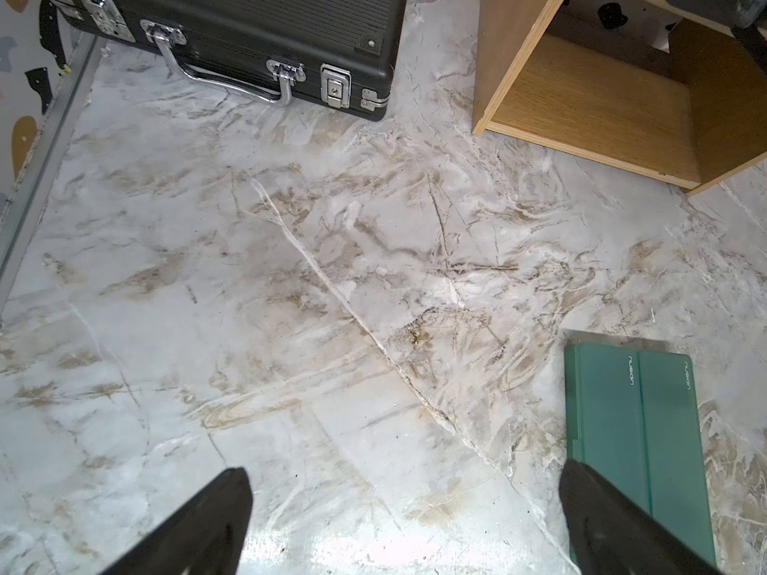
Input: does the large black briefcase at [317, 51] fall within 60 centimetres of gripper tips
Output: yes
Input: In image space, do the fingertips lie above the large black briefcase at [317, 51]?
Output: no
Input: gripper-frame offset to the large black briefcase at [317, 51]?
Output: left 7.7 centimetres / up 14.1 centimetres / forward 27.8 centimetres
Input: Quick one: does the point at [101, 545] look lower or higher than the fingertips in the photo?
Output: lower
